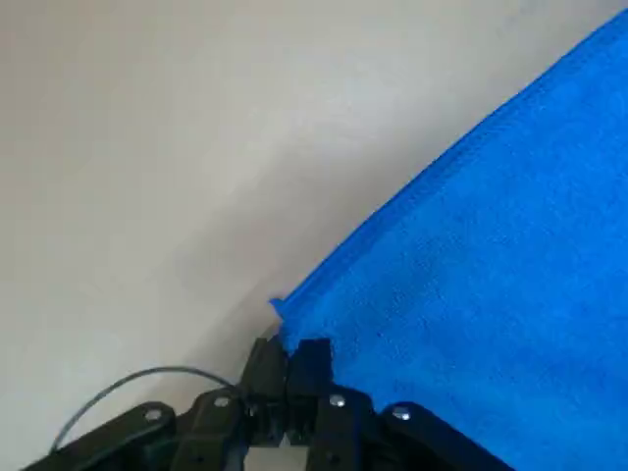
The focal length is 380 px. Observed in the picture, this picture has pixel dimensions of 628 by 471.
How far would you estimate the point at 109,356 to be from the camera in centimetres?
21.8

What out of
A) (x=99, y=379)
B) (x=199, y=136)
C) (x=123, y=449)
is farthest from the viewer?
(x=99, y=379)

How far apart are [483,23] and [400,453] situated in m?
0.187

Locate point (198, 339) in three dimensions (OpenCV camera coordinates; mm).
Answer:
(-66, 56, 213)

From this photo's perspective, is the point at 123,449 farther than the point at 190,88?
No

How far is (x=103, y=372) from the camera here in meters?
0.220

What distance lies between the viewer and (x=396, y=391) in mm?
174

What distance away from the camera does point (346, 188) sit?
0.195 meters

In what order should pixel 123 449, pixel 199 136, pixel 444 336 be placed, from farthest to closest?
pixel 199 136 → pixel 444 336 → pixel 123 449

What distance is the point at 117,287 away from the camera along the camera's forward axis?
0.695 ft

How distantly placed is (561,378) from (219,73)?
225 millimetres

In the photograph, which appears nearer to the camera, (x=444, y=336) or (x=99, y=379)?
(x=444, y=336)

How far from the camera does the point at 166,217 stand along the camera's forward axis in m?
0.204

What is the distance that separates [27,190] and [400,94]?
0.678 feet

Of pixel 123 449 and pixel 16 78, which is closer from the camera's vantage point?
pixel 123 449

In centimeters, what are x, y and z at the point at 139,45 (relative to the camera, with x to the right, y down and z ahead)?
(-9.0, -9.9, 19.1)

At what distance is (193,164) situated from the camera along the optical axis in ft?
0.652

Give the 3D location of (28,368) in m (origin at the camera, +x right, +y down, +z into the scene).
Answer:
(-0.171, 0.076, 0.223)

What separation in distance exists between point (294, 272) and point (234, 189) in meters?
0.054

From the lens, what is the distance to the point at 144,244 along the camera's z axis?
207 mm

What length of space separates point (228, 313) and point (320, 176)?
0.090 meters

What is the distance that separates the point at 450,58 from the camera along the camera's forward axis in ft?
0.596

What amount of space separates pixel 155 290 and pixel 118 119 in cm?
9.4
